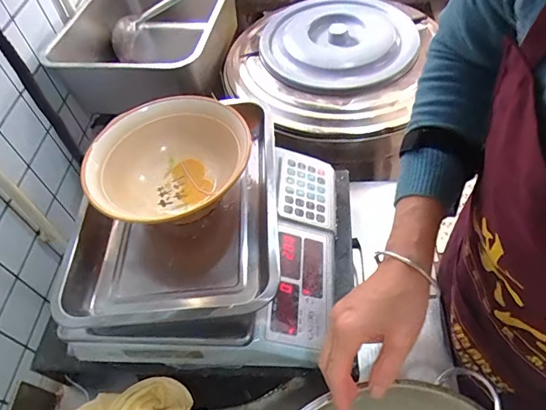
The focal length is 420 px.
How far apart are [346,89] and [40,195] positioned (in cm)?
66.8

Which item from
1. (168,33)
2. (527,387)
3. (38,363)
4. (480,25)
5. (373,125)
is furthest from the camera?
(168,33)

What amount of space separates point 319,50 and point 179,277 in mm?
601

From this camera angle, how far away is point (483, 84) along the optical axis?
0.37 meters

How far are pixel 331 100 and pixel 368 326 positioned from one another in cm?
58.1

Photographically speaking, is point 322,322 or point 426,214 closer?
point 426,214

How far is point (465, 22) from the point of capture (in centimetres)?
35.6

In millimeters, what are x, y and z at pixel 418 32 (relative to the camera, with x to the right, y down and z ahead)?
(331, -390, 947)

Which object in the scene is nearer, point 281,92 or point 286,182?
point 286,182

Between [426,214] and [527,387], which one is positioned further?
[527,387]

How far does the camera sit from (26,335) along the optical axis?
2.768 ft

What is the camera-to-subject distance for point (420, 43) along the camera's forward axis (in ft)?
3.01

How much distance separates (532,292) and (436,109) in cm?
18.6

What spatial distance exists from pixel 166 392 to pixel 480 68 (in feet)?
1.65

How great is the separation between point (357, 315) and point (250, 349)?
18.0 cm

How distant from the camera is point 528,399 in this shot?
0.46 m

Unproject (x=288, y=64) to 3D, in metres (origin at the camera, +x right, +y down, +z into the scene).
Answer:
(0.035, -0.308, 0.930)

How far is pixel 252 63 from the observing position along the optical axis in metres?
0.94

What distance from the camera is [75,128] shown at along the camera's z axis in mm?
1020

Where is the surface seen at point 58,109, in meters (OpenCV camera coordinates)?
(-0.489, -0.219, 0.993)

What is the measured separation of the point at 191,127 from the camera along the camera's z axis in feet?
2.02

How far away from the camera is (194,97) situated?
0.60 metres

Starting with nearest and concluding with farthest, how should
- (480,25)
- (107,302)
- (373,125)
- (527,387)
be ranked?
(480,25) → (527,387) → (107,302) → (373,125)
